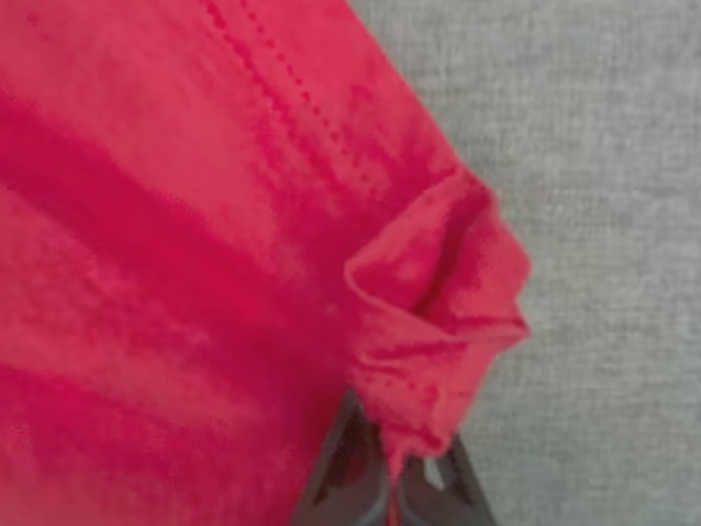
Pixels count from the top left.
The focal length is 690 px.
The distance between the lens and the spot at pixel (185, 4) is 0.106 meters.
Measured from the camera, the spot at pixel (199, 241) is 0.111 meters away.
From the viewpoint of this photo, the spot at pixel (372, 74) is 0.107 meters away.
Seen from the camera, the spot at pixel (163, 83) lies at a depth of 0.108 meters.
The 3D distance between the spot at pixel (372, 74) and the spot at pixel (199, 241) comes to 0.037 meters.
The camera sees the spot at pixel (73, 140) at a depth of 0.110 meters.
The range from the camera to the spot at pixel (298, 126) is 0.108 meters.
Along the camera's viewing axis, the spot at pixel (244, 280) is 0.112 meters out.
